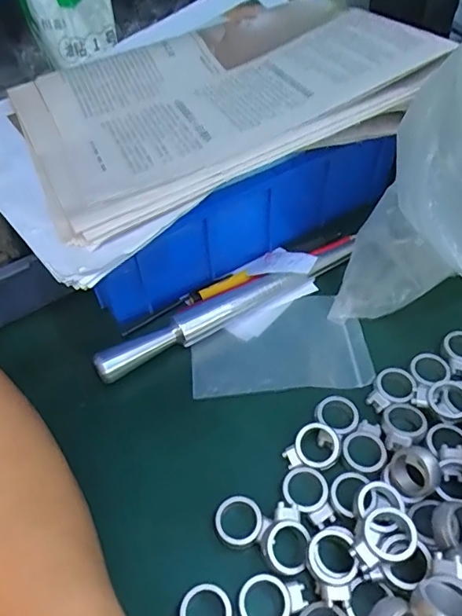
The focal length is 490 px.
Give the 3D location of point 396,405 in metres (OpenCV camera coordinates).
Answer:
(0.104, 0.062, 0.309)

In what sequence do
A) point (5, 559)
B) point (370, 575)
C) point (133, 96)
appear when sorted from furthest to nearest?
point (133, 96) > point (370, 575) > point (5, 559)

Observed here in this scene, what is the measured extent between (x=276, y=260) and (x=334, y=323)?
6.9 cm

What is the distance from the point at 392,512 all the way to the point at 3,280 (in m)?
0.283

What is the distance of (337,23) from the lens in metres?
0.370

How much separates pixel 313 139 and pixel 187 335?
0.155 meters

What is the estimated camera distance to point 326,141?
31.5 centimetres

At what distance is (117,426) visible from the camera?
0.321 m

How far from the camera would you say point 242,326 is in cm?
36.0

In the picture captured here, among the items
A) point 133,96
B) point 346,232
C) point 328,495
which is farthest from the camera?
point 346,232

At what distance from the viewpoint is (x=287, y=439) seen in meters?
0.299

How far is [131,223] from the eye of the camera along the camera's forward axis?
28.9 cm

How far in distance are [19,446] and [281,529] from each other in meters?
0.143

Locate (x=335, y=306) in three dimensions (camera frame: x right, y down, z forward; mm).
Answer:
(78, -1, 362)

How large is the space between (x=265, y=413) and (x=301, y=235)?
6.49 inches

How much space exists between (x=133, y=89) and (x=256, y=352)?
0.221 metres

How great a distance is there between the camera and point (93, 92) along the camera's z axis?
1.155ft

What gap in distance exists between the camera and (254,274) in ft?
1.258

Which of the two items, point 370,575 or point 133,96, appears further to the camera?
point 133,96

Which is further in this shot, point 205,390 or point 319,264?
point 319,264

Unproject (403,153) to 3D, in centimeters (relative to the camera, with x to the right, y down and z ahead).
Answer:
(9.9, -8.8, 28.0)

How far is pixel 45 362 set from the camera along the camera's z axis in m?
0.357

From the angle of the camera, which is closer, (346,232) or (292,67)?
(292,67)
